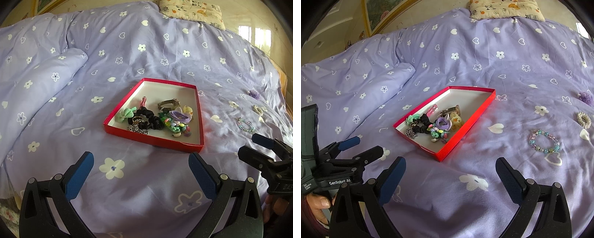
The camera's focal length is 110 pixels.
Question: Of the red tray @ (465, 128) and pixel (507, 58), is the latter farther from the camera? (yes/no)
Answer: yes

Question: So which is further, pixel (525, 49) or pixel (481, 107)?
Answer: pixel (525, 49)

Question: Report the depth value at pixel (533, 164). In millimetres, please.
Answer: About 134 millimeters.

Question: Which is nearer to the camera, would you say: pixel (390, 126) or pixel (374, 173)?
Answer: Pretty sure it's pixel (374, 173).

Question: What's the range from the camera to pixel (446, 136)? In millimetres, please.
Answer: That's 247 millimeters.

